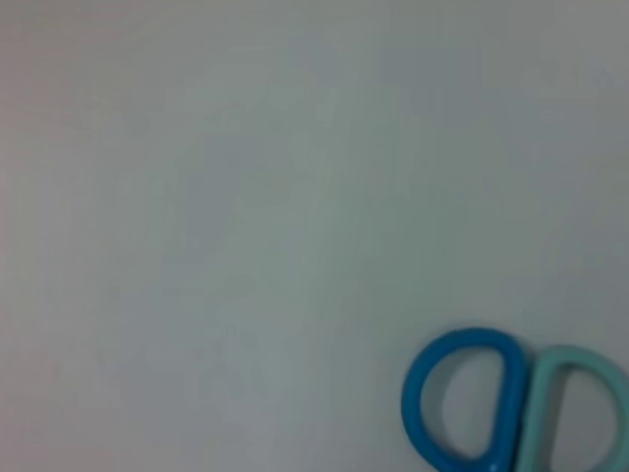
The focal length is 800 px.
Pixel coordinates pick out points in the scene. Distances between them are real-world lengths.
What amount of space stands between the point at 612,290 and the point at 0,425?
0.508 ft

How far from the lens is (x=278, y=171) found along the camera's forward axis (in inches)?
7.94

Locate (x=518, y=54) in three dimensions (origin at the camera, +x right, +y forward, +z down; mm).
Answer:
(50, 199, -45)

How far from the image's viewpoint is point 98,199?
20.4 cm

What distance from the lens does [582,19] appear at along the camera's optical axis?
19.9 centimetres

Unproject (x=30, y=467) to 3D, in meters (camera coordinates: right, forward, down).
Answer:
(-0.072, 0.201, 0.059)

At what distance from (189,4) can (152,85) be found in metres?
0.023

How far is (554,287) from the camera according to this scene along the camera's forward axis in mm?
195

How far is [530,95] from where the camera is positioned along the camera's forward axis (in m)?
0.199

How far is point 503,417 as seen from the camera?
0.610ft

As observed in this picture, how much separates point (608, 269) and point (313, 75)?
0.086 m

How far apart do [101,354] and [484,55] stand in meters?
0.122

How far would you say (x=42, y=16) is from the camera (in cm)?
20.9

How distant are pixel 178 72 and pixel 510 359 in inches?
4.27

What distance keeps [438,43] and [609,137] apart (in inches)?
1.85

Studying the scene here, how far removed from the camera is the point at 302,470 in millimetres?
196

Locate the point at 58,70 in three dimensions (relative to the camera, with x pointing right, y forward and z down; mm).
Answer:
(-67, 208, -44)

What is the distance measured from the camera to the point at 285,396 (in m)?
0.198
